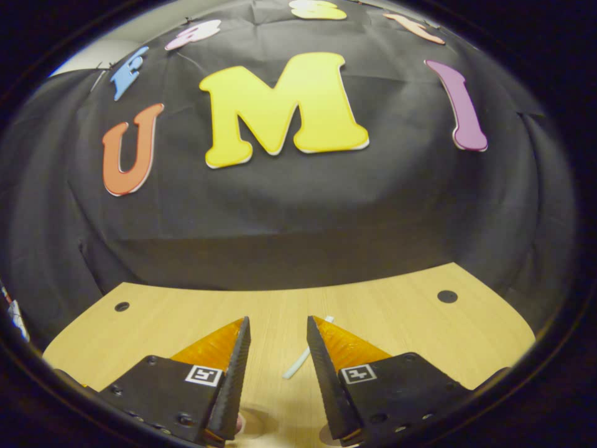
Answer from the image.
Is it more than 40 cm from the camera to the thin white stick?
No.
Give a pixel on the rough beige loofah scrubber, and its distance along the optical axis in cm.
Not in the image.
